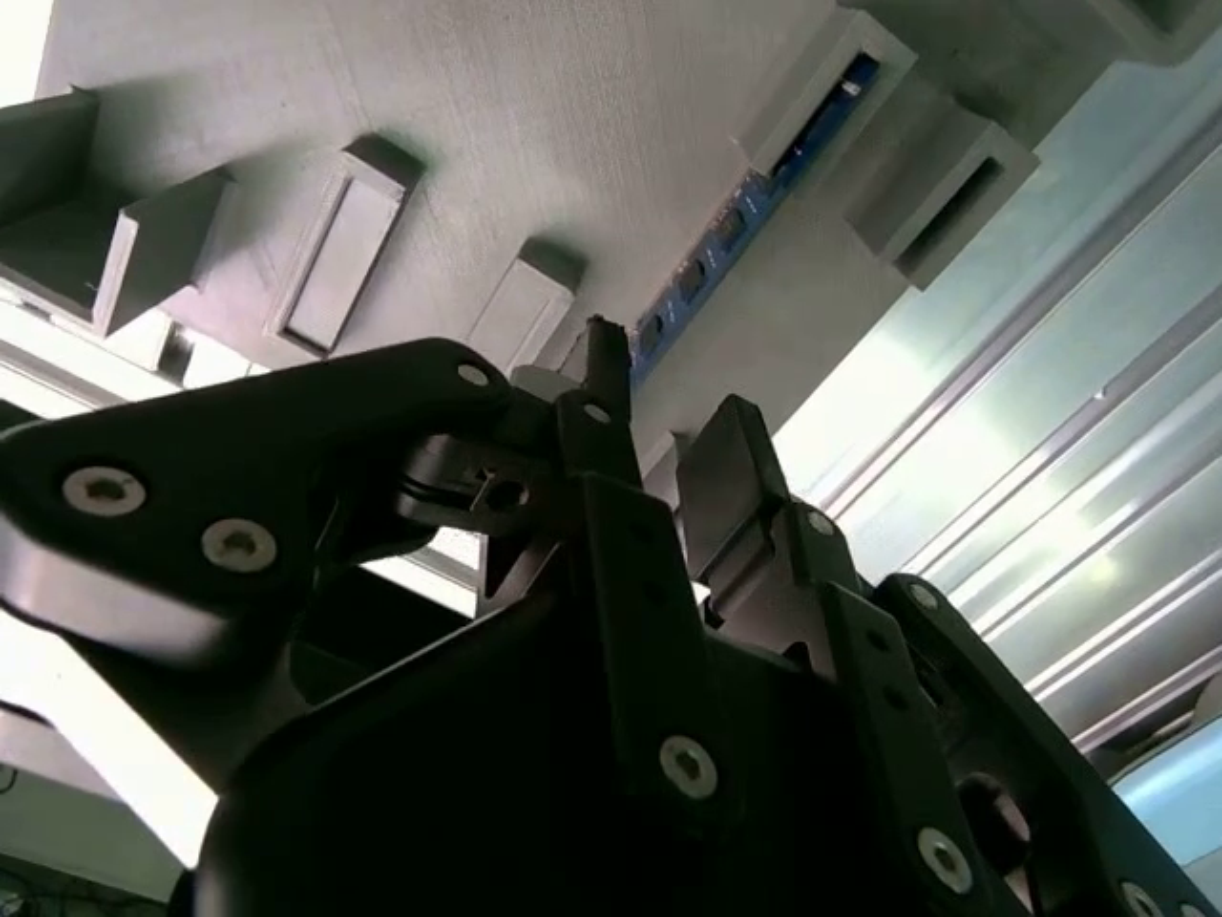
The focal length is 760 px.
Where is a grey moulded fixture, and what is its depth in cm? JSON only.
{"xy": [371, 186], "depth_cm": 17.7}
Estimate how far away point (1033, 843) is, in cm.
8.9
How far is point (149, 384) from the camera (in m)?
0.23
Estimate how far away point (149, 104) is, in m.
0.18
